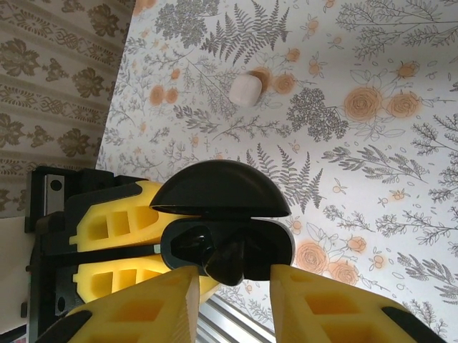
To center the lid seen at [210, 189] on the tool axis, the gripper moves one centimetre to the left and three centimetres up.
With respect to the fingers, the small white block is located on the right.
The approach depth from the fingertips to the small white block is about thirty-three centimetres.
